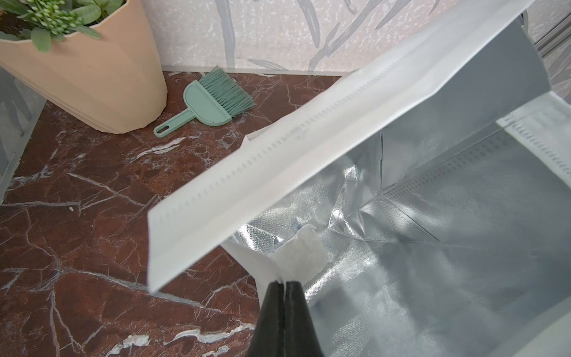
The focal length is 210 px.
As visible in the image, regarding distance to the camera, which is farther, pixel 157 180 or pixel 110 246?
pixel 157 180

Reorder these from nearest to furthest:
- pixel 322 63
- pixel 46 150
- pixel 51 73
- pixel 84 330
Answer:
pixel 51 73 → pixel 84 330 → pixel 46 150 → pixel 322 63

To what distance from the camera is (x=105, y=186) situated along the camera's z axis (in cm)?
34.2

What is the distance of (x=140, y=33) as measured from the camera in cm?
28.7

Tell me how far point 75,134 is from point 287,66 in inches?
18.10

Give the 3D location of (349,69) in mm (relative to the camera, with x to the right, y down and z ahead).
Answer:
(173, -276, 553)

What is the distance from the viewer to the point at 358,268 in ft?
1.064

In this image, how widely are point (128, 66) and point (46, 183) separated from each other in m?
0.233

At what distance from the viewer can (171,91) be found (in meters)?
0.434

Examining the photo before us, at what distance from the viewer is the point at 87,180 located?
13.45 inches

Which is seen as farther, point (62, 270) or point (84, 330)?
point (62, 270)

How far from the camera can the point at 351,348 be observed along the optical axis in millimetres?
281

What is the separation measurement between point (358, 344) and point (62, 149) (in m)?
0.558

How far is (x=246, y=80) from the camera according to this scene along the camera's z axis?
1.556 feet

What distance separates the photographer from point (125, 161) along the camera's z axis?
1.191ft

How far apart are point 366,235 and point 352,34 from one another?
42.5cm

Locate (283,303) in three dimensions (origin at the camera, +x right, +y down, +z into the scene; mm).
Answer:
(-1, 47, 83)
